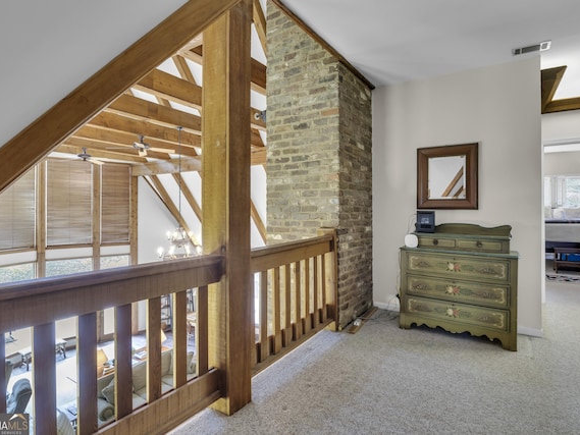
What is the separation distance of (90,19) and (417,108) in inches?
130

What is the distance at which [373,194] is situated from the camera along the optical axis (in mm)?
3784

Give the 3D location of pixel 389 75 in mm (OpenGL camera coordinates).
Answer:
(1087, 1542, -3503)

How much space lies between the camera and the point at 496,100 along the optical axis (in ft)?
10.5

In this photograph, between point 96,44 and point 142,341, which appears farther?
point 142,341

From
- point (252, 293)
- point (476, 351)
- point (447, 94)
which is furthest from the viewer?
point (447, 94)

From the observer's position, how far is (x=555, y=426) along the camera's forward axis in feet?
5.74

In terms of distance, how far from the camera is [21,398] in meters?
3.39

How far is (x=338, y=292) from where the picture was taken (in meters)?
3.09

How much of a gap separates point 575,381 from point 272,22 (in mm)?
4002

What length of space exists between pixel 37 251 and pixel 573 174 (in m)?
13.0

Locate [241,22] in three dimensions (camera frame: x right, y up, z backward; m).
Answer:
(-0.28, 1.11, -1.84)

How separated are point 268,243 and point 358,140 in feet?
4.81

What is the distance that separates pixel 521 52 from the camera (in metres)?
2.96

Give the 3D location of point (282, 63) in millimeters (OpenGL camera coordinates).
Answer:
(-74, 1588, -3323)

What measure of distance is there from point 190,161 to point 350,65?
16.2ft

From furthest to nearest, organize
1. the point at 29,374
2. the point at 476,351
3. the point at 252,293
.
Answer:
1. the point at 29,374
2. the point at 476,351
3. the point at 252,293

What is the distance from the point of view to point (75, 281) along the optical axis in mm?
1208

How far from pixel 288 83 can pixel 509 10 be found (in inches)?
74.0

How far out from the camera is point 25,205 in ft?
23.5

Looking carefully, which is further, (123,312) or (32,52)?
(123,312)

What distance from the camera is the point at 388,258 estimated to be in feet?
12.2
